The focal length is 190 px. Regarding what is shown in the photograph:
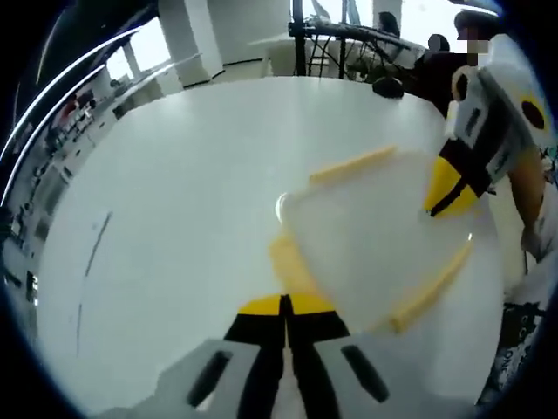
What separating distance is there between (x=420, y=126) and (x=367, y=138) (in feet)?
0.452

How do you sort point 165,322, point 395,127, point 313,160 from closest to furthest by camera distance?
point 165,322 < point 313,160 < point 395,127

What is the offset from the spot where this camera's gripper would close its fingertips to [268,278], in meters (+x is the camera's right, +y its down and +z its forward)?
(-0.009, 0.003, 0.010)

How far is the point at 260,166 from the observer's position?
0.200 m

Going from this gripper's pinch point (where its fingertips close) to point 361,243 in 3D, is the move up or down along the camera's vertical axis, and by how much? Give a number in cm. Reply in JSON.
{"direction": "up", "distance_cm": 2.2}

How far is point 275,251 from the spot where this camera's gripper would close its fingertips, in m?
0.027

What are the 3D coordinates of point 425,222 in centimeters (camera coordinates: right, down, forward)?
(14.0, 1.3, 14.0)

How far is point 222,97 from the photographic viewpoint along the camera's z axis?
338 millimetres

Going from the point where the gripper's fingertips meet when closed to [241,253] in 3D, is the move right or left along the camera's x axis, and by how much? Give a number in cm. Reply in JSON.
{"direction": "left", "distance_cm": 3.3}

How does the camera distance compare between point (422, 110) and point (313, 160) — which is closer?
point (313, 160)

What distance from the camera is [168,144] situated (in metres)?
0.261

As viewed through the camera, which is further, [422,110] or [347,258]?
[422,110]

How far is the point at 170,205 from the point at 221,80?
356.5cm

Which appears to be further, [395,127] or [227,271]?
[395,127]

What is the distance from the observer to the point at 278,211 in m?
0.166

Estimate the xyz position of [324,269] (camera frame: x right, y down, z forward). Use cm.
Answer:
(3.2, 4.6, 13.3)

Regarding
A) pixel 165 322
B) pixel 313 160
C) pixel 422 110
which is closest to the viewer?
pixel 165 322

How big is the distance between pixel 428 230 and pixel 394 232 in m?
0.042

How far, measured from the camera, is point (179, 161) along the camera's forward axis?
228mm

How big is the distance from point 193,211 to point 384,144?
0.242 meters

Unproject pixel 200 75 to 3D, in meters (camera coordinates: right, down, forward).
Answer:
(-1.676, -2.678, 2.693)

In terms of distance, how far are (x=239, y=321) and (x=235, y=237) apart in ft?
0.293

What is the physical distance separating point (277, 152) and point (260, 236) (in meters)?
0.107

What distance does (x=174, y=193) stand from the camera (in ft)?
0.639

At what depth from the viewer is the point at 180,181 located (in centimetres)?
20.5

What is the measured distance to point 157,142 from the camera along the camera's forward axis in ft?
0.902

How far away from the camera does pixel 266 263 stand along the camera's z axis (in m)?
0.141
